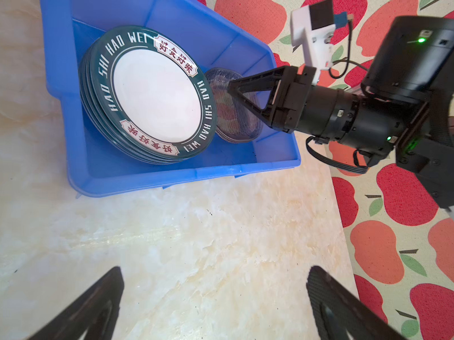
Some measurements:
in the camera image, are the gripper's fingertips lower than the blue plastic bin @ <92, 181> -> yes
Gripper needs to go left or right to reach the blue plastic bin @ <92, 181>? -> left
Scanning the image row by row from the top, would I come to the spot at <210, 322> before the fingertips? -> no
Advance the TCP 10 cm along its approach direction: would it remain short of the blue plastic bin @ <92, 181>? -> no
